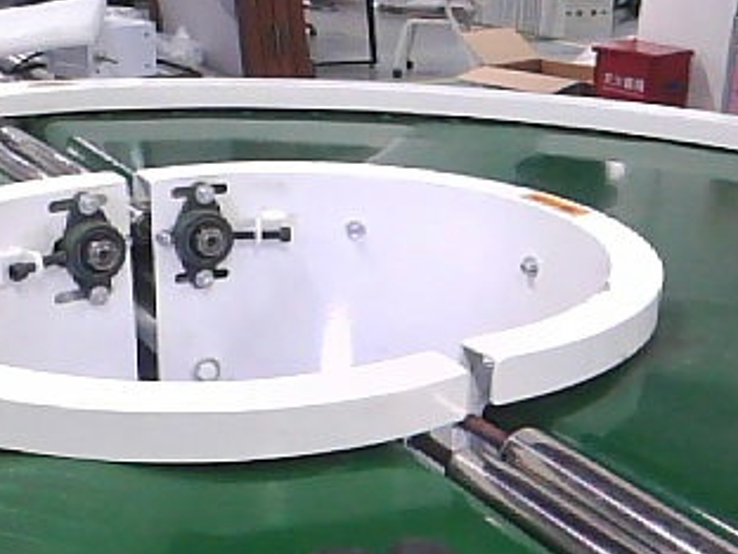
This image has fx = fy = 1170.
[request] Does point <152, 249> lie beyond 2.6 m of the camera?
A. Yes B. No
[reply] B.
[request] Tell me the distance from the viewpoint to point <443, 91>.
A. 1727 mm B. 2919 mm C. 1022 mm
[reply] A.
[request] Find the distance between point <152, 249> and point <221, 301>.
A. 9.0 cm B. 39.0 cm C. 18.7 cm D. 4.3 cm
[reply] A.
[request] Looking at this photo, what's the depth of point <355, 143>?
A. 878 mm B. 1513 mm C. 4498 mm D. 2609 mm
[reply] B.
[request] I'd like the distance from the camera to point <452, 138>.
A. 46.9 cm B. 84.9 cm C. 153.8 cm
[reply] C.
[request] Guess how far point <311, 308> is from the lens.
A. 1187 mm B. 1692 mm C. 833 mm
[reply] A.
